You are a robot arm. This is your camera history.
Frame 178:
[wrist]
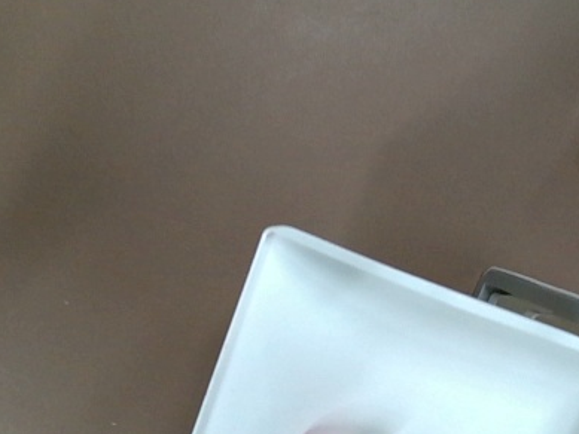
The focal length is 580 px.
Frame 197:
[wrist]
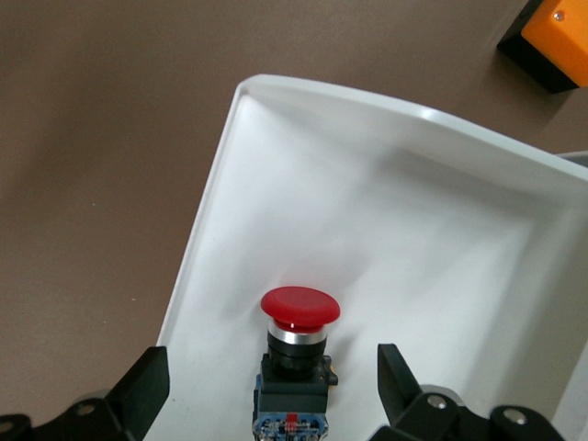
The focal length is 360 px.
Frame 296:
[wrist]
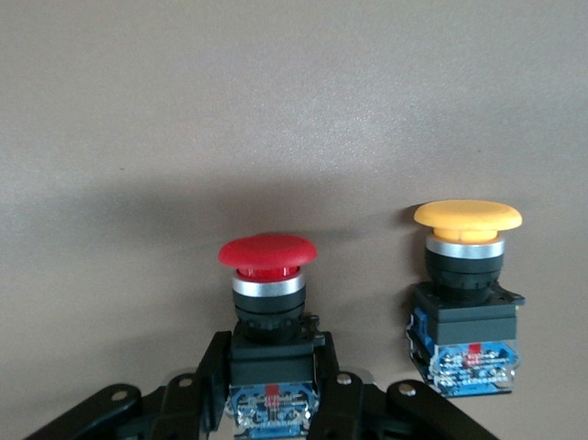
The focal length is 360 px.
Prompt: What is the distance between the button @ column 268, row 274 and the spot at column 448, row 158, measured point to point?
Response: Somewhere around 9.4 cm.

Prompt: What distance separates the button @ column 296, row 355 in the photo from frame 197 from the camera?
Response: Around 16.4 cm.

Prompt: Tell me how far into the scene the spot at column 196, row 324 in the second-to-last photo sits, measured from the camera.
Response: It's roughly 18.5 cm from the lens.

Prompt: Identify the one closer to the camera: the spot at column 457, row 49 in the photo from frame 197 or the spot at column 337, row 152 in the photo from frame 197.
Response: The spot at column 337, row 152 in the photo from frame 197 is closer to the camera.

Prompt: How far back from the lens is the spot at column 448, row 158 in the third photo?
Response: The depth is 15.6 cm.

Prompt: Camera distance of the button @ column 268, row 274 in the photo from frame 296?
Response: The button @ column 268, row 274 in the photo from frame 296 sits about 13.3 cm away.

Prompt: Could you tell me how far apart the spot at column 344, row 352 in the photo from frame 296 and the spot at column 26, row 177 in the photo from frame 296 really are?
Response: The distance is about 16.1 cm.

